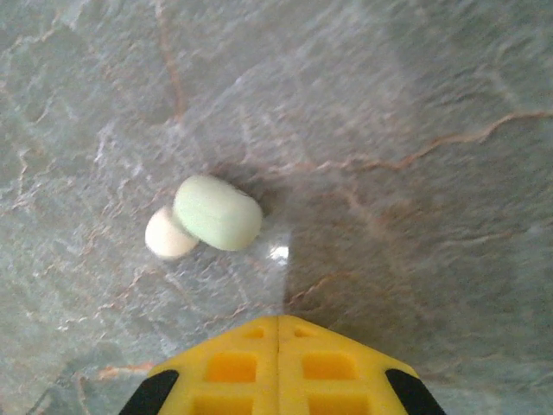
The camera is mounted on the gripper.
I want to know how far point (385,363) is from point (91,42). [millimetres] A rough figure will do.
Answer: 103 millimeters
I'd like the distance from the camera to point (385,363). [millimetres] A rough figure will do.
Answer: 65 millimeters
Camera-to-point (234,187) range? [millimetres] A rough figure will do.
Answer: 85 millimeters
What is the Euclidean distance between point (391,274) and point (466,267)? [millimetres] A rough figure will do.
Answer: 15 millimeters
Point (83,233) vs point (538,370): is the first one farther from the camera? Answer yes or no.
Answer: Yes
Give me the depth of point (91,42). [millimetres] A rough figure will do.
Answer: 87 millimeters
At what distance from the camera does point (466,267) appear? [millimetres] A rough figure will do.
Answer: 68 millimeters
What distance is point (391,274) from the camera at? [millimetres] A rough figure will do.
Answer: 76 millimeters
